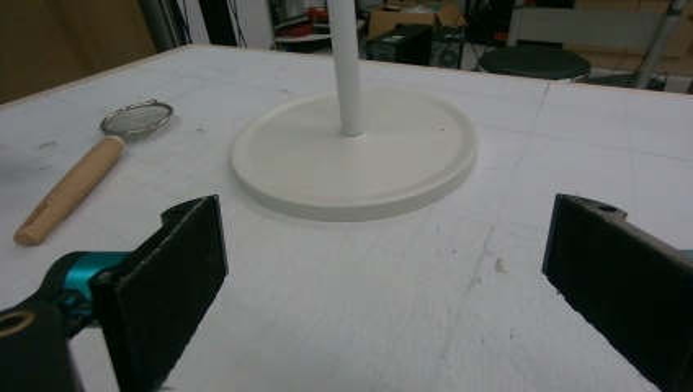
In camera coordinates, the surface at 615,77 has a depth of 2.00m.
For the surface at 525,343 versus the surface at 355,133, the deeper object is the surface at 355,133.
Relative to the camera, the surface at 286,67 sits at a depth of 0.51m.
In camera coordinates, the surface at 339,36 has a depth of 0.25m.
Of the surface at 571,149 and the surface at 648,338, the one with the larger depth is the surface at 571,149.
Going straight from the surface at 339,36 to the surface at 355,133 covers 0.08m.
